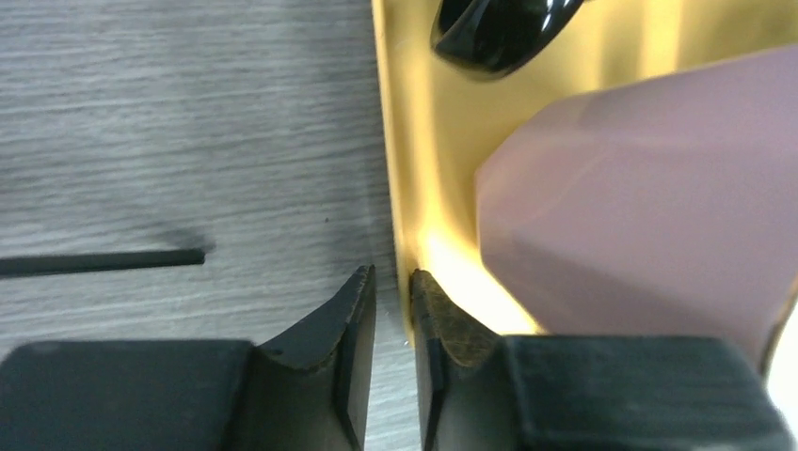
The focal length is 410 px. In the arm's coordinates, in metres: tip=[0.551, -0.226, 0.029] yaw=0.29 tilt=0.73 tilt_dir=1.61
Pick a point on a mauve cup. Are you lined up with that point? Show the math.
Mauve cup: at (638, 187)
Where the gripper would land if lowered vertically: (390, 275)
Error right in the image ≈ 0.039 m
Error up in the image ≈ 0.037 m
Image right, in the arm's axes = (cos(yaw), sin(yaw)) = (cos(0.29), sin(0.29)) = (0.958, 0.286)
Image up, in the arm's axes = (-sin(yaw), cos(yaw)) = (-0.286, 0.958)
Move = error right × image right + error up × image up = 0.039 × (0.958, 0.286) + 0.037 × (-0.286, 0.958) = (0.027, 0.047) m
Target = tip + move = (0.551, -0.226) + (0.027, 0.047) = (0.578, -0.179) m
Length of the move = √(0.027² + 0.047²) = 0.054 m
Lined up (within 0.02 m)? 0.054 ≥ 0.02, so no
